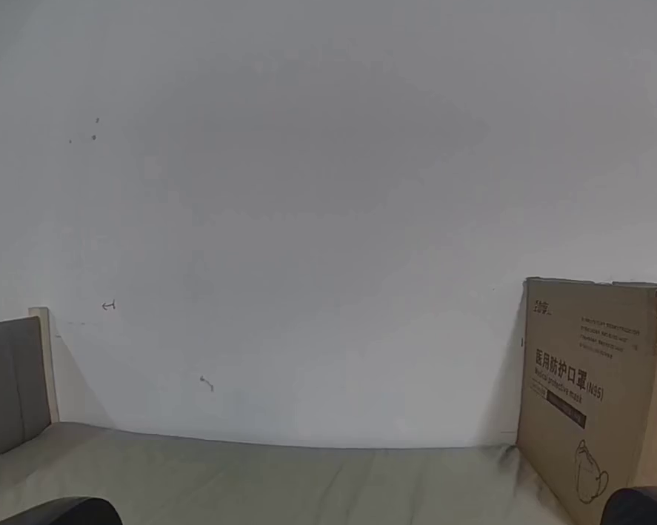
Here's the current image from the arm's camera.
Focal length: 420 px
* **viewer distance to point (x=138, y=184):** 1218 millimeters
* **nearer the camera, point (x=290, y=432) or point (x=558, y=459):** point (x=558, y=459)
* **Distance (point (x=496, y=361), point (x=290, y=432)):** 635 millimeters
